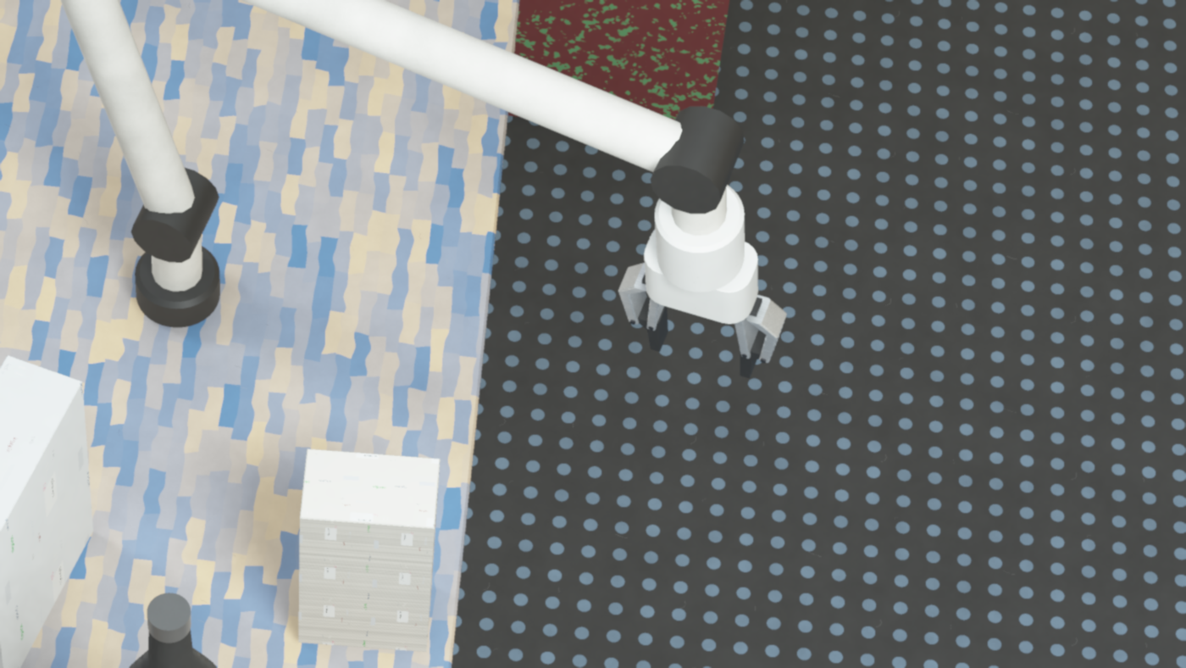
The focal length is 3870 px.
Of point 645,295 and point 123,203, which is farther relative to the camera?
point 123,203

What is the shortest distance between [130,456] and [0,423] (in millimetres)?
252

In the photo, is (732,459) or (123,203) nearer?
(123,203)

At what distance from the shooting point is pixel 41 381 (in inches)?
112.67

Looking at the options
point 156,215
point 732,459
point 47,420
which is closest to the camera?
point 47,420

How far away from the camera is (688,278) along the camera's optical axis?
283.6 centimetres

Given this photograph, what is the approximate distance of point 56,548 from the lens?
295.0 cm

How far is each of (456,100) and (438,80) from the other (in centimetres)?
53.8

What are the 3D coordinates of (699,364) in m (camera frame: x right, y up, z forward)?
(0.109, -0.032, 3.961)

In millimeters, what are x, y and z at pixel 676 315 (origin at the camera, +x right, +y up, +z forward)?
(86, 19, 3994)

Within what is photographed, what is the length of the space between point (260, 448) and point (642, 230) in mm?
1031

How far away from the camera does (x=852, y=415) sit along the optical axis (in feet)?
12.92

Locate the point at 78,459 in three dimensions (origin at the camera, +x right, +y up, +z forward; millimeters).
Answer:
(-389, -94, 2926)

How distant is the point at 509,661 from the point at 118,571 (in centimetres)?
79.6

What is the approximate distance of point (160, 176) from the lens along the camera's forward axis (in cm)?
301.5

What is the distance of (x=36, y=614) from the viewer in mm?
2959

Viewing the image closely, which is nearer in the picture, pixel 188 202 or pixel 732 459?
pixel 188 202

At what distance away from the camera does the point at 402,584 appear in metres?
2.92

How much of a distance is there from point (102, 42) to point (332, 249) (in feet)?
1.24

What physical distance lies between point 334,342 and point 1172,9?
145.0 centimetres

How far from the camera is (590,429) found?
12.820ft

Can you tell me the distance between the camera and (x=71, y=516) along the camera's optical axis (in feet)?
9.72

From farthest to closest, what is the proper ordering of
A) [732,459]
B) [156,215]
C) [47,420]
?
[732,459]
[156,215]
[47,420]
